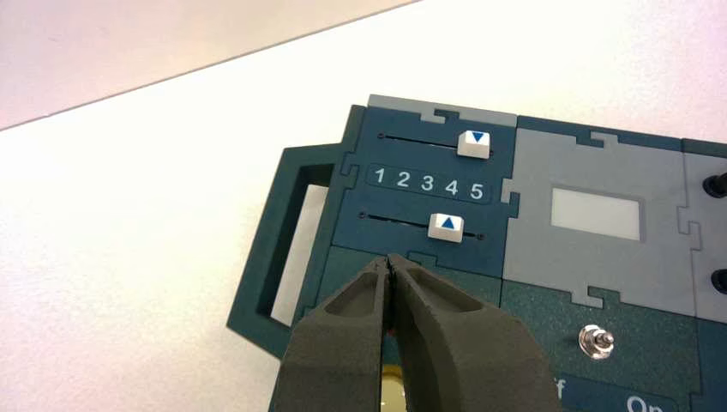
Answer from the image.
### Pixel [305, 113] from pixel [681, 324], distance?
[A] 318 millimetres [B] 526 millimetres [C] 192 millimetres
A

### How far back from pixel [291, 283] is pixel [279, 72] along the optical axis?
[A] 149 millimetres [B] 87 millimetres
B

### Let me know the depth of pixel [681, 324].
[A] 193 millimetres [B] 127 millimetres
A

